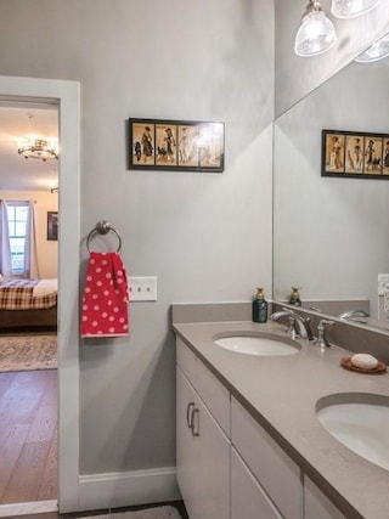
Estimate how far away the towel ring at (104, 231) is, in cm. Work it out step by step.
Edge pixels: (84, 240), (122, 239)
Physical size ≈ 18.7 cm
Size in the image = √((122 - 84)² + (240 - 239)²) = 38 px
Focal length ≈ 320 px
Depth = focal length × physical size / size in the image = 320 × 18.7 / 38 = 157.5 cm
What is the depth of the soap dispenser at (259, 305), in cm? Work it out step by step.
Edge pixels: (260, 287), (259, 323)
Physical size ≈ 19.0 cm
Size in the image = √((260 - 259)² + (323 - 287)²) = 36 px
Depth = focal length × physical size / size in the image = 320 × 19.0 / 36 = 168.9 cm
